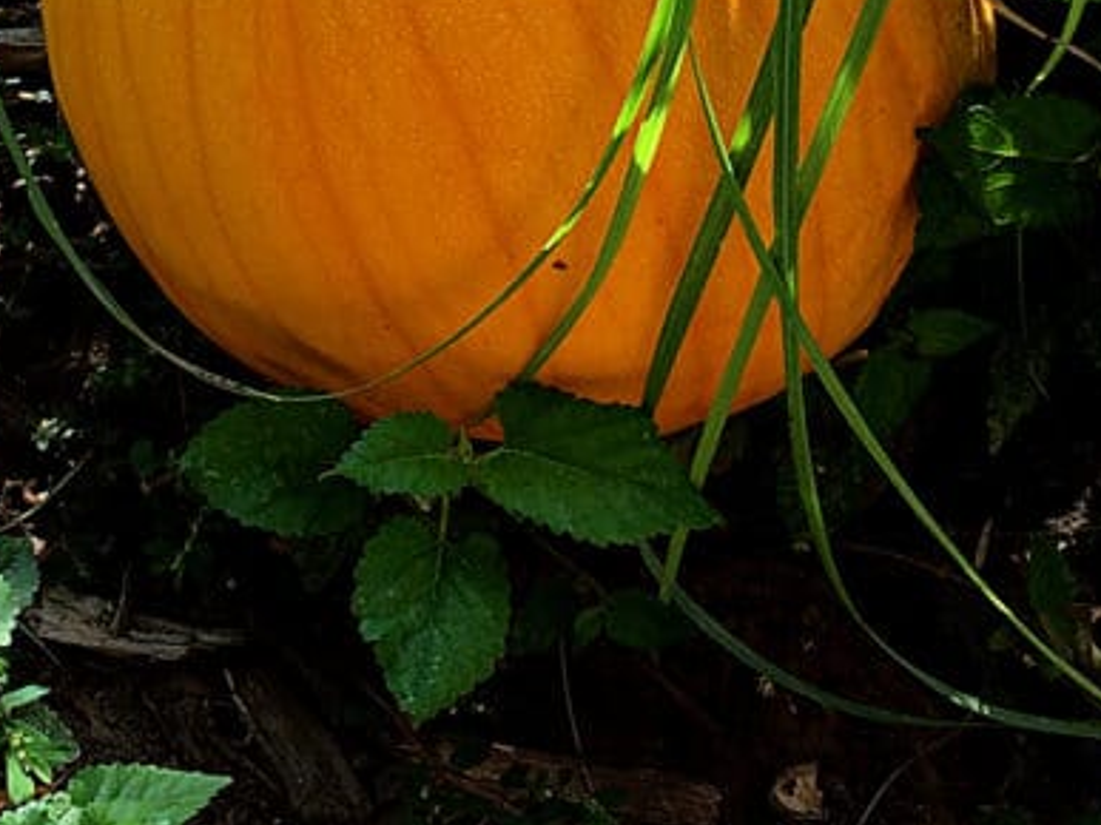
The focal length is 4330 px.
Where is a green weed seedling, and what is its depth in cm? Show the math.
Position in the image: (436, 522)
Edges: (197, 490), (712, 510)
Span in pixels = sqrt((712 - 197)**2 + (510 - 490)**2) = 515 px
True span ~ 13.0 cm
Distance from the camera = focal length * true span / span in pixels = 4330 * 13.0 / 515 = 109.3 cm
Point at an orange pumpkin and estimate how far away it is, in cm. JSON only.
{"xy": [470, 15], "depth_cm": 109.6}
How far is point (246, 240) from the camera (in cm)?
113.3
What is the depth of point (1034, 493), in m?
1.243
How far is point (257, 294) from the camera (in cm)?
114.6
